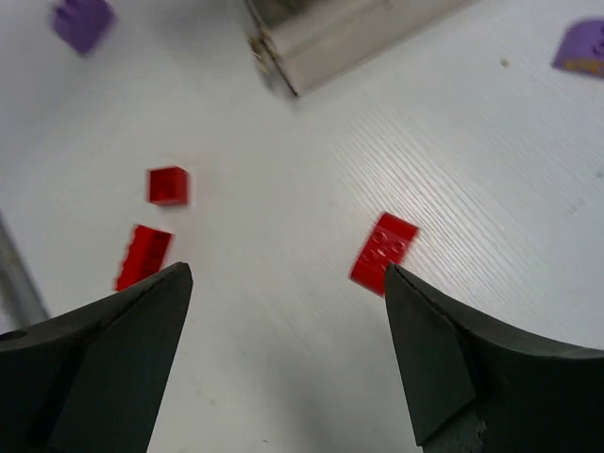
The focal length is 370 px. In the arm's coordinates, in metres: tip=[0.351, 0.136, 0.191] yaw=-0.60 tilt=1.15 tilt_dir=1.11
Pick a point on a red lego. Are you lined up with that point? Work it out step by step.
Red lego: at (387, 244)
Going straight down, the gripper lands at: (351, 299)
Offset right in the picture ≈ 0.033 m
Offset up in the picture ≈ 0.040 m
Picture right, in the arm's axes = (cos(yaw), sin(yaw)) = (cos(-0.60), sin(-0.60)) = (0.825, -0.565)
Picture up, in the arm's axes = (-sin(yaw), cos(yaw)) = (0.565, 0.825)
Move = offset right × picture right + offset up × picture up = 0.033 × (0.825, -0.565) + 0.040 × (0.565, 0.825) = (0.050, 0.014) m
New position = tip + move = (0.351, 0.136) + (0.050, 0.014) = (0.401, 0.150) m
Distance to move = √(0.050² + 0.014²) = 0.052 m
Lined up (within 0.02 m)? 0.052 ≥ 0.02, so no
